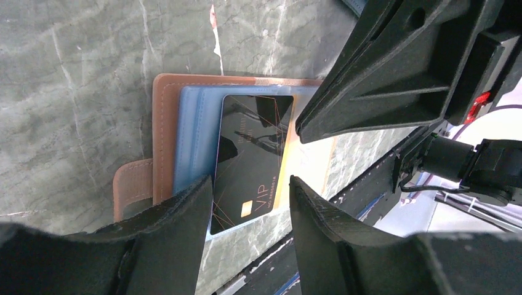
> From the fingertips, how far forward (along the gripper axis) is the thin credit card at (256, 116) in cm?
approx. 2.9 cm
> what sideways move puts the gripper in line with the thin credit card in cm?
0.4 cm to the right
